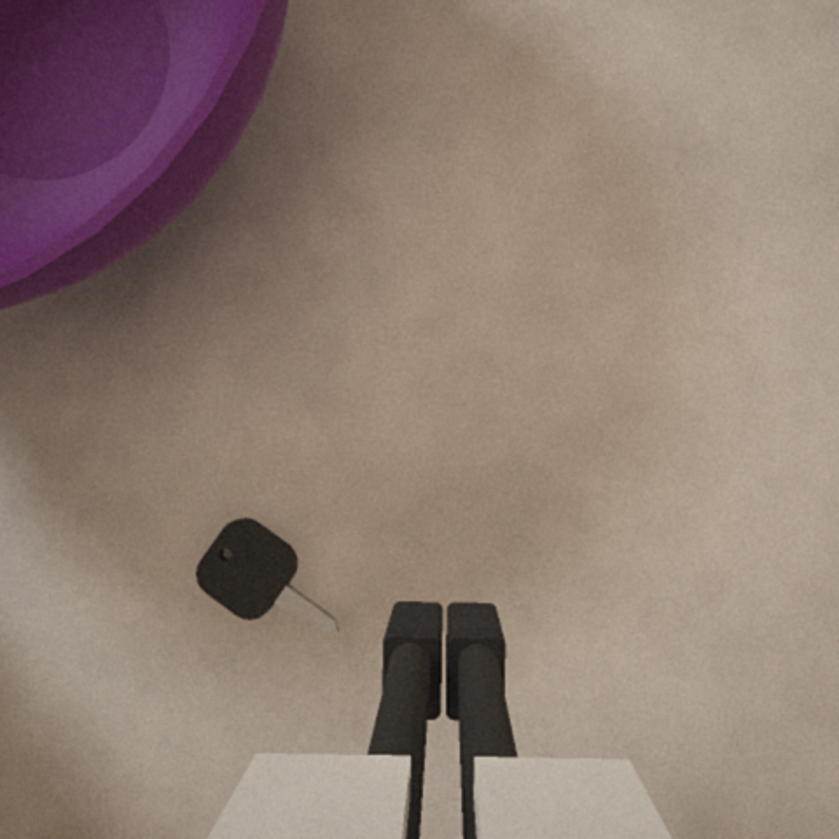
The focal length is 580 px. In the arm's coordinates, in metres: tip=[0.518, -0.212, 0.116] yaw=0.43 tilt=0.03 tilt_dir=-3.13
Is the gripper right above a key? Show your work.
Key: at (257, 575)
Spot straight below the gripper: (449, 576)
Error right in the picture ≈ -0.060 m
Error up in the picture ≈ 0.000 m
Picture right, in the arm's axes = (cos(yaw), sin(yaw)) = (cos(0.43), sin(0.43)) = (0.909, 0.417)
Picture up, in the arm's axes = (-sin(yaw), cos(yaw)) = (-0.417, 0.909)
Move = error right · picture right + error up · picture up = -0.060 · (0.909, 0.417) + 0.000 · (-0.417, 0.909) = (-0.055, -0.025) m
Goal = tip + move = (0.518, -0.212) + (-0.055, -0.025) = (0.463, -0.237) m
Length of the move = √((-0.055)² + (-0.025)²) = 0.060 m
Lined up (within 0.02 m)? 0.060 ≥ 0.02, so no
